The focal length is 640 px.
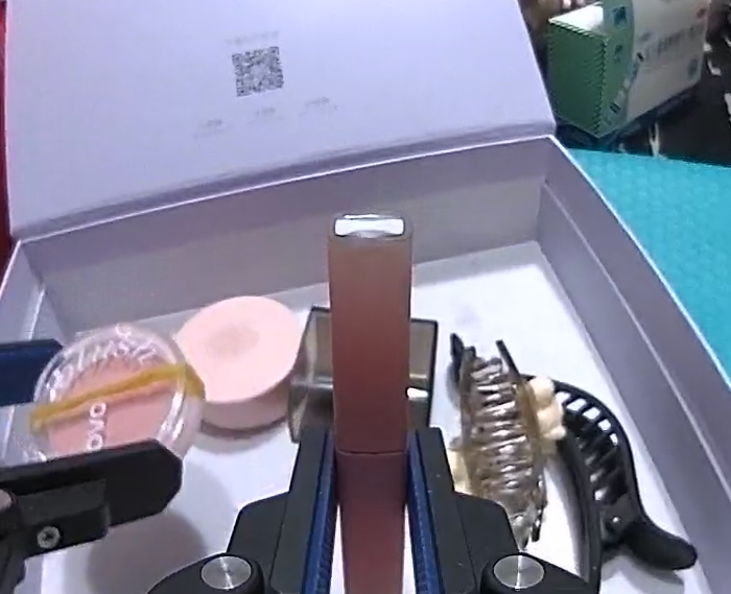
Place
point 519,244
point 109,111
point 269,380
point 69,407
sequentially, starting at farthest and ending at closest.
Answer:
1. point 519,244
2. point 109,111
3. point 269,380
4. point 69,407

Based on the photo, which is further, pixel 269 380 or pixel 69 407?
pixel 269 380

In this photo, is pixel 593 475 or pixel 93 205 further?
pixel 93 205

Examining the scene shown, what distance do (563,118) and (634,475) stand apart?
23.4cm

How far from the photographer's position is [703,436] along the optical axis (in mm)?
165

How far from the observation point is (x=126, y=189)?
23.4 cm

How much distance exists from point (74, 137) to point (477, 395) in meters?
0.183

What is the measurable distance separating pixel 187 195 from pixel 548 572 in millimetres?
197

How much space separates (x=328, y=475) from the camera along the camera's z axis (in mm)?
106

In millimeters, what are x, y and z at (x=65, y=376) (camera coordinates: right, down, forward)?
(-83, 22, 164)

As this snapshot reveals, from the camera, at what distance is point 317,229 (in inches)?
10.01

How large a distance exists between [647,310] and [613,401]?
4.0 cm

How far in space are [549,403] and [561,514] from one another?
0.042m

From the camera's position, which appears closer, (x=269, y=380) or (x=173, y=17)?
(x=269, y=380)

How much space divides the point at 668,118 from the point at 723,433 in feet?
0.888

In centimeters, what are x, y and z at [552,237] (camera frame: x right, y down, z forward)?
(7.7, -2.4, 25.7)

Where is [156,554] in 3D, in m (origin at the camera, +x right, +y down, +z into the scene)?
(-0.069, 0.086, 0.193)

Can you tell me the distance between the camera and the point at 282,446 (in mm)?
219

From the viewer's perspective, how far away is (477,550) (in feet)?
0.285

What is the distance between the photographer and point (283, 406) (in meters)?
0.223

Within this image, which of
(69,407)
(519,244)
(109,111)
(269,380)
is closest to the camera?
(69,407)

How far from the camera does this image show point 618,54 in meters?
0.302

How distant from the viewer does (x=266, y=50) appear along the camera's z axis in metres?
0.239
